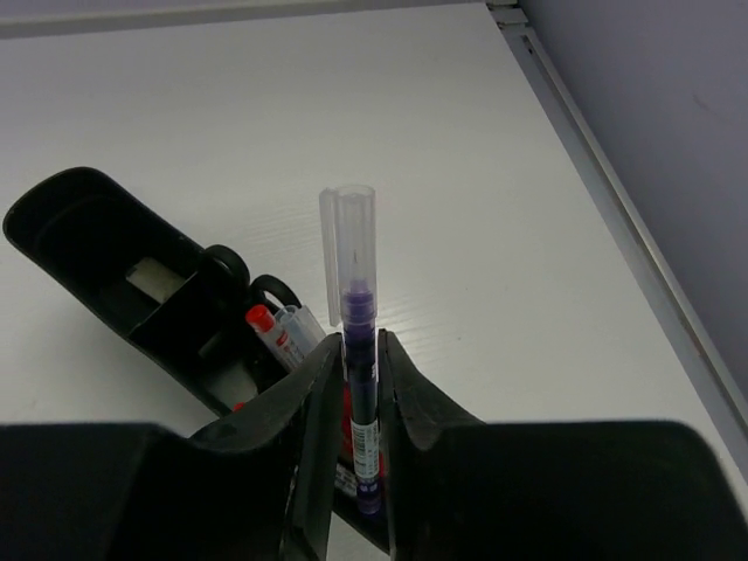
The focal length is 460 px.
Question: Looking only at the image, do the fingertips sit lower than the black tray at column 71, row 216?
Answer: yes

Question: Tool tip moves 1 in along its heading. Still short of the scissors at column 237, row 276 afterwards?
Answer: yes

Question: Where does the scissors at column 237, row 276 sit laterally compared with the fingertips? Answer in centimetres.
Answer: left 5.5

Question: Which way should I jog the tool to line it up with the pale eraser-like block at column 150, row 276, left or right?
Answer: left

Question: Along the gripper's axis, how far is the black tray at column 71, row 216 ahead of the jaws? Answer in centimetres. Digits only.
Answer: 9.6

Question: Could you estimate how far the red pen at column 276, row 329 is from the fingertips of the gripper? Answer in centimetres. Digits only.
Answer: 4.0

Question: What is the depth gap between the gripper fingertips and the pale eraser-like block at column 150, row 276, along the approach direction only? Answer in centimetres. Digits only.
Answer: 10.3

